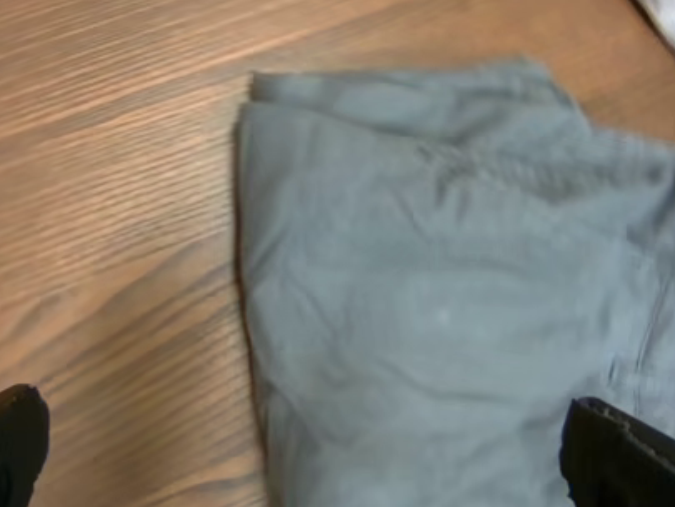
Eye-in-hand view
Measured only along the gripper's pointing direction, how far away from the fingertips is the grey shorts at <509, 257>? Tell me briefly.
The gripper's remaining advance to be level with the grey shorts at <509, 257> is 21.9 cm.

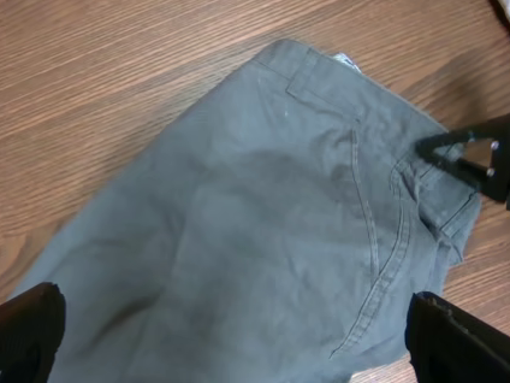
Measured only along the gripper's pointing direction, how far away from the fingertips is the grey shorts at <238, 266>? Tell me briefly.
The gripper's remaining advance to be level with the grey shorts at <238, 266> is 20.6 cm.

